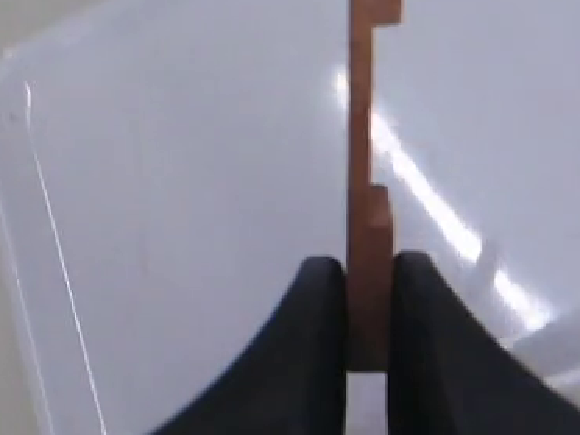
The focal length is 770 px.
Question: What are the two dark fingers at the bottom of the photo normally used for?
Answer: gripping and holding objects

Question: Next, the distance between the surface at (326, 306) and the tray seen at (153, 195). In centimetres, please. Leave out the unit.
Answer: 20.2

Question: what is distance of the tray seen at (153, 195) to the camera
In centimetres, please. Leave out the unit.
Answer: 29.2

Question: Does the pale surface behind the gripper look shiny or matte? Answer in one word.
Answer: shiny

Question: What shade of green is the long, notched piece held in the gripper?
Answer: The long, notched piece isn't green; it's reddish-brown.

Question: Need to know if the surface at (89, 423) is further from the camera than the surface at (326, 306).
Answer: yes

